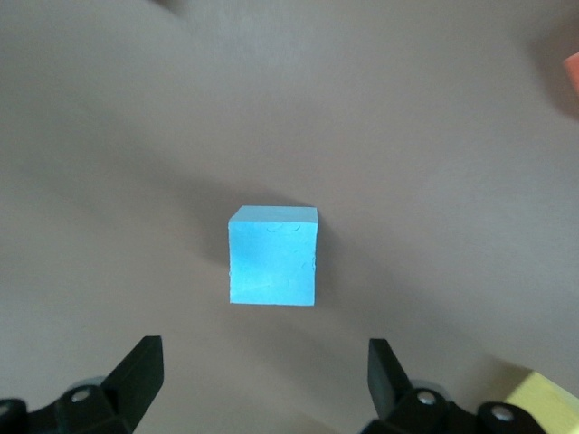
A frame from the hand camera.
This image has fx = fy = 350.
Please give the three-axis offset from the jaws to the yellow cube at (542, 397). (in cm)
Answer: 22.2 cm to the right, 10.5 cm down, 11.4 cm forward
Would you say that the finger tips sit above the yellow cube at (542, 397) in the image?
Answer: yes
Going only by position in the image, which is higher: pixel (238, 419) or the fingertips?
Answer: the fingertips
